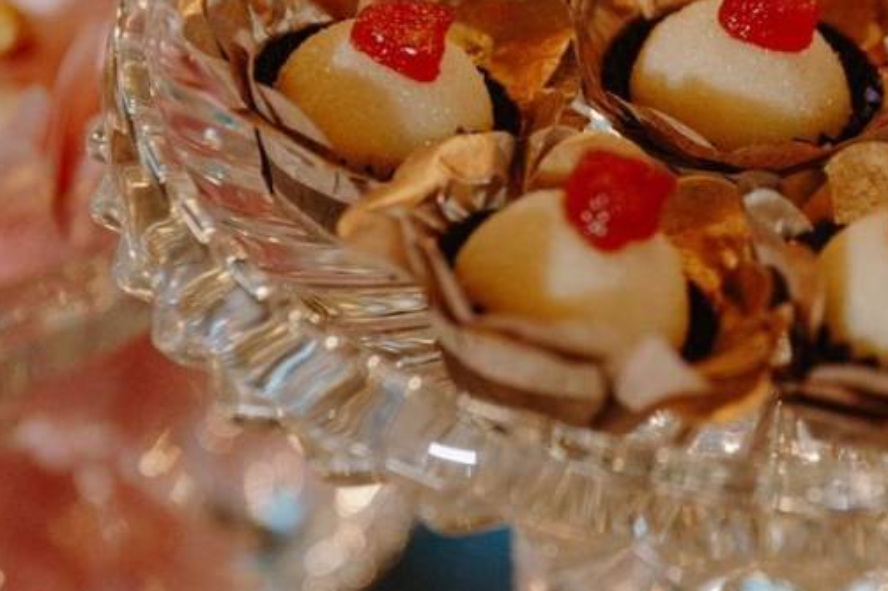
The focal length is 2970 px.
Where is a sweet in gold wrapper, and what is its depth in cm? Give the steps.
Position in the image: (579, 344)
Edge pixels: (352, 206), (770, 361)
Span in pixels = √((770 - 352)² + (361 - 206)²) = 446 px
Physical span ≈ 5.1 cm
Depth = focal length × physical span / span in pixels = 2970 × 5.1 / 446 = 34.0 cm
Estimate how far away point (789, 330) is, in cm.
34.7
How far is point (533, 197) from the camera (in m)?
0.35
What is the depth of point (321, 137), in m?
0.36
